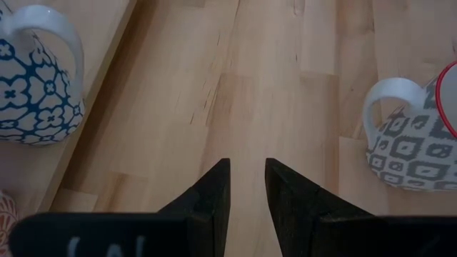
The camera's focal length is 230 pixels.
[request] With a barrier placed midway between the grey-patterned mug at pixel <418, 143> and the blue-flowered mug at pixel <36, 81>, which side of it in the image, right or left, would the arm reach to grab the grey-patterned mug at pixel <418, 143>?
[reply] Right
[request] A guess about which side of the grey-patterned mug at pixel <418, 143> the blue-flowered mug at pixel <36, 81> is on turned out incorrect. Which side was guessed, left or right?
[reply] Right
